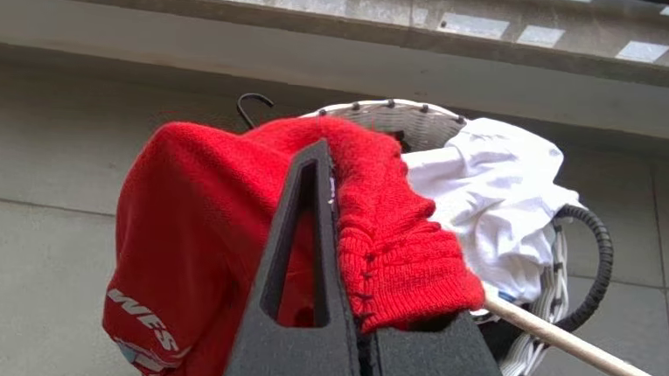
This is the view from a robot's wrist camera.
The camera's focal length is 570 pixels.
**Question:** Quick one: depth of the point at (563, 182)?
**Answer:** 103.6cm.

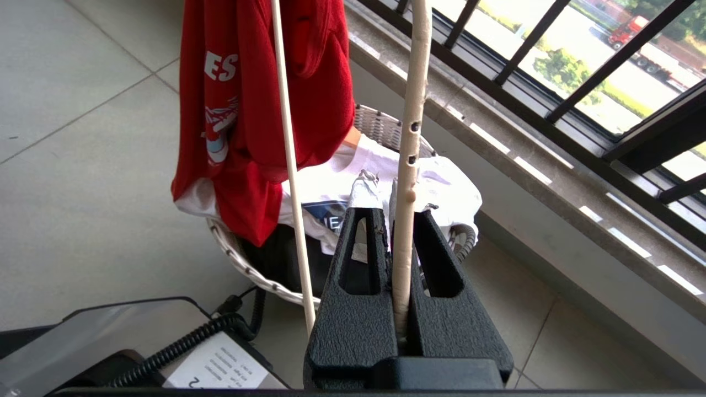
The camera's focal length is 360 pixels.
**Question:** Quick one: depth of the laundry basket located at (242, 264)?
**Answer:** 47.5cm.

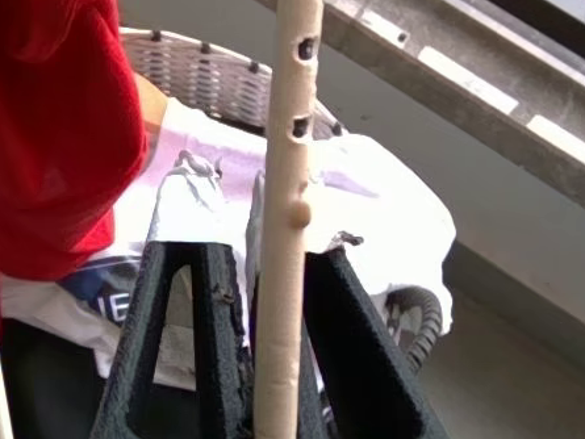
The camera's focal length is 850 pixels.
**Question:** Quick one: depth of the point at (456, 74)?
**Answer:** 79.7cm.

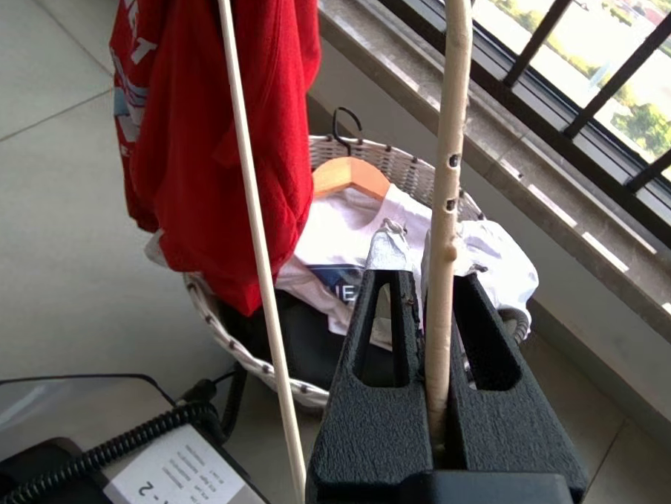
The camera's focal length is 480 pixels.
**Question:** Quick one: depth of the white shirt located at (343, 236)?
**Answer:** 59.1cm.

